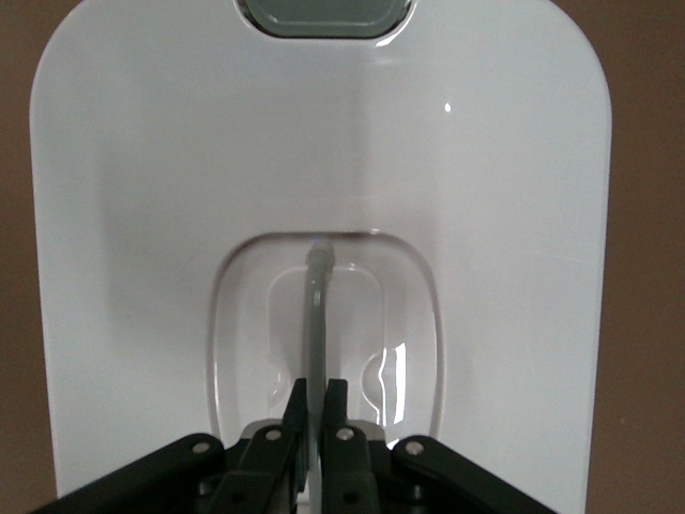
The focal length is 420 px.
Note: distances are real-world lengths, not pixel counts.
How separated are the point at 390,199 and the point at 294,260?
47 millimetres

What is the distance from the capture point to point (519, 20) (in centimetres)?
15.8

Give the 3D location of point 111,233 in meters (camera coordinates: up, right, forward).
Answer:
(0.011, -0.096, 0.169)

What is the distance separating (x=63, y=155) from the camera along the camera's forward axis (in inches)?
6.38

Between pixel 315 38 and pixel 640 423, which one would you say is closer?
pixel 315 38

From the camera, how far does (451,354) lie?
18.0 centimetres

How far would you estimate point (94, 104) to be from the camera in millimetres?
159

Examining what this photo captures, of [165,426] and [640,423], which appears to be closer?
[165,426]

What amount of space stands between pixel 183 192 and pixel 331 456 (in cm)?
11.8

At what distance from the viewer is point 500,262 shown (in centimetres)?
17.5

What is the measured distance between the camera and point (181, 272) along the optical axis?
0.174 meters

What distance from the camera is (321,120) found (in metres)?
0.164

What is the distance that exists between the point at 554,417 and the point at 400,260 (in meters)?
0.096

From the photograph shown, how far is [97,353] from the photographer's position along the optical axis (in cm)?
17.3

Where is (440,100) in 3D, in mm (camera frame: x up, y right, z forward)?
(64, 37, 164)

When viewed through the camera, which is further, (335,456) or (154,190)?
(154,190)

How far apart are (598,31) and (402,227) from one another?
0.263 m

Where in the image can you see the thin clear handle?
(316,310)
